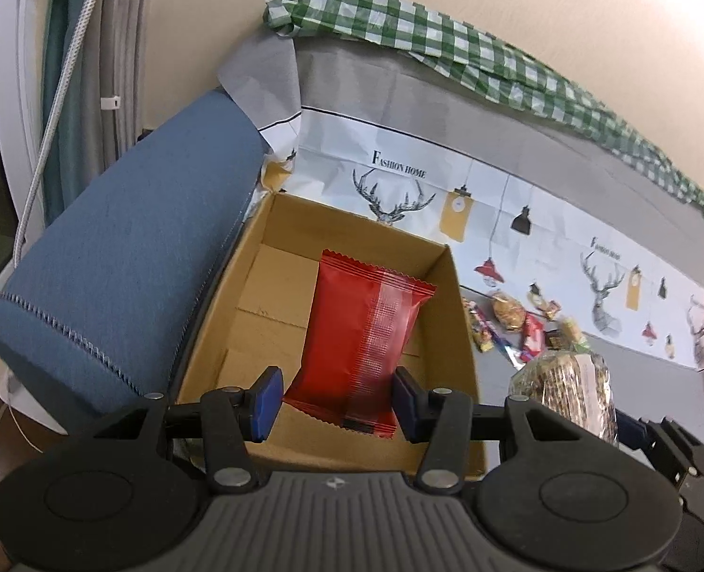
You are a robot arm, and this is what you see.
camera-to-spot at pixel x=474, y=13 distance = 613 mm.
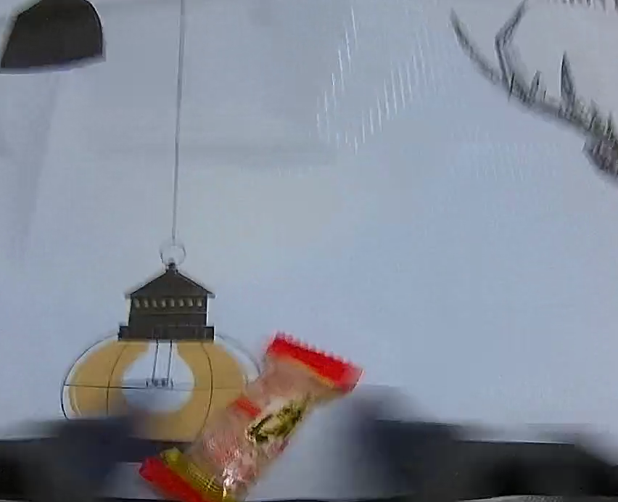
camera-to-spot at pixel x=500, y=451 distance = 82 mm.
